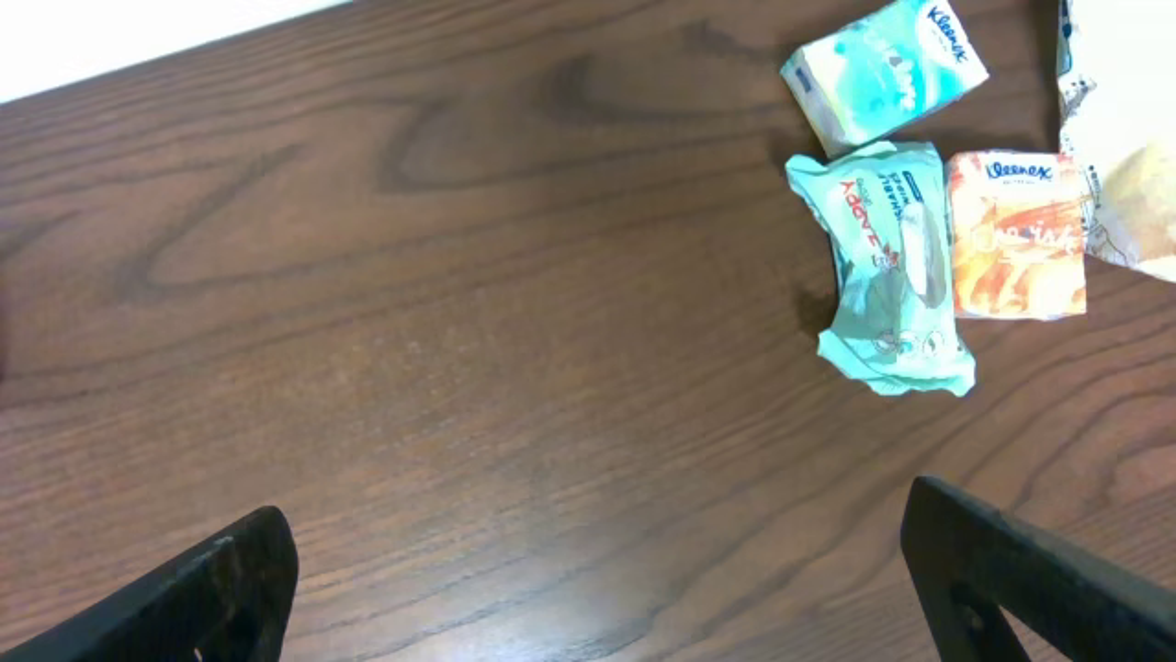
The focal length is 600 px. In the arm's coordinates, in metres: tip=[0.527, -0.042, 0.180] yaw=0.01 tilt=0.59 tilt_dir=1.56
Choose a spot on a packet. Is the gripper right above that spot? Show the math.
Packet: pixel (892, 346)
Spot straight below the gripper: (576, 467)
Error right in the picture: about 0.132 m
Error up in the picture: about 0.053 m
Picture right, in the arm's axes = (cos(yaw), sin(yaw)) = (cos(0.01), sin(0.01)) = (1.000, 0.010)
Picture up, in the arm's axes = (-sin(yaw), cos(yaw)) = (-0.010, 1.000)
Move = error right * picture right + error up * picture up = 0.132 * (1.000, 0.010) + 0.053 * (-0.010, 1.000) = (0.131, 0.054) m
Target = tip + move = (0.527, -0.042) + (0.131, 0.054) = (0.658, 0.012) m
Length of the move = sqrt(0.131^2 + 0.054^2) = 0.142 m
Lined up (within 0.02 m)? 0.142 >= 0.02, so no
